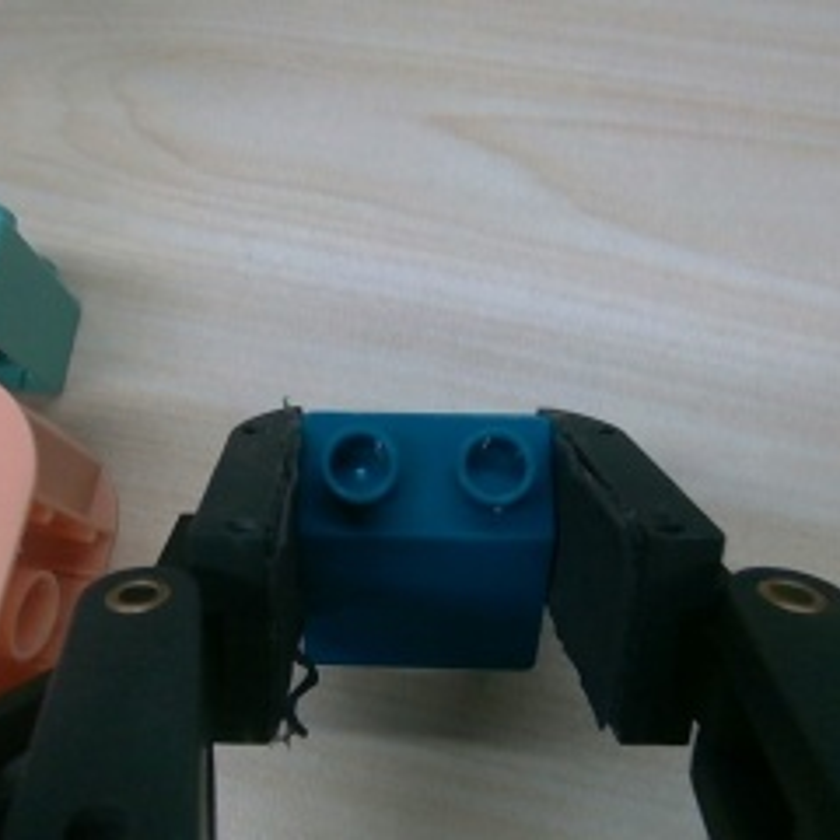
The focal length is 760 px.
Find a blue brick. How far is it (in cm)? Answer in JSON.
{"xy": [425, 484], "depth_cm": 9.0}
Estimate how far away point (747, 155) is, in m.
0.149
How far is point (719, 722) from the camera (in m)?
0.068
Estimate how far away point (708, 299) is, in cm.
14.0
